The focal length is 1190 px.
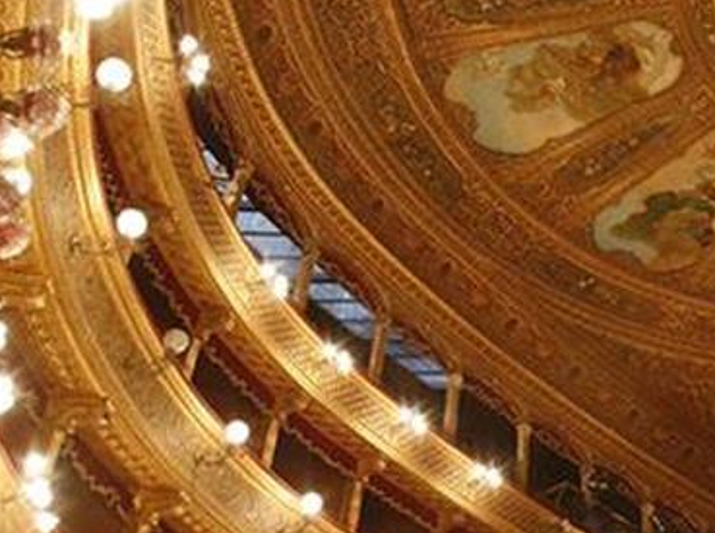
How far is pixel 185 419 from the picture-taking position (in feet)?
34.7

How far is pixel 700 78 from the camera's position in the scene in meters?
16.1

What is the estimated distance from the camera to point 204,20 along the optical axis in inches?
522

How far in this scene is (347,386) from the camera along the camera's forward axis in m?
12.8

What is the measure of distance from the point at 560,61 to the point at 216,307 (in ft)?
21.5

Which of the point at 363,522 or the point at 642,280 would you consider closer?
the point at 363,522

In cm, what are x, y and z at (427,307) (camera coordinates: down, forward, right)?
(54, 1571, 92)

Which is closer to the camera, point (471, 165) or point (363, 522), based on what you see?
point (363, 522)

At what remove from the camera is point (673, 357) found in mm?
17801

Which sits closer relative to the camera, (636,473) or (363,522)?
(363,522)

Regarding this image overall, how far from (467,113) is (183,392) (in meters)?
7.11

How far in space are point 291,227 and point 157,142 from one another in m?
3.60

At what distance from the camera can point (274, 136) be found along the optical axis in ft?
46.5

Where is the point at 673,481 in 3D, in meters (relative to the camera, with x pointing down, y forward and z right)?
(3.20, 17.65, 4.71)

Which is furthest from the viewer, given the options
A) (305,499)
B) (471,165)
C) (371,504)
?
(471,165)

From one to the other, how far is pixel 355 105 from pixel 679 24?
444 cm

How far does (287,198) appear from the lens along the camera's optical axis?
14.4 meters

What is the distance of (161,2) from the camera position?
10691 mm

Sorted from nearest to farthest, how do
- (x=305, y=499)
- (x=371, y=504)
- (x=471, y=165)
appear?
(x=305, y=499)
(x=371, y=504)
(x=471, y=165)

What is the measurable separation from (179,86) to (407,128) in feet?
17.7

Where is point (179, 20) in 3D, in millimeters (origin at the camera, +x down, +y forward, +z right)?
(-2561, 12420, -1854)

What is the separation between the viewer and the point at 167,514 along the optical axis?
35.2ft

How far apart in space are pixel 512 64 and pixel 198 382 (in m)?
6.56
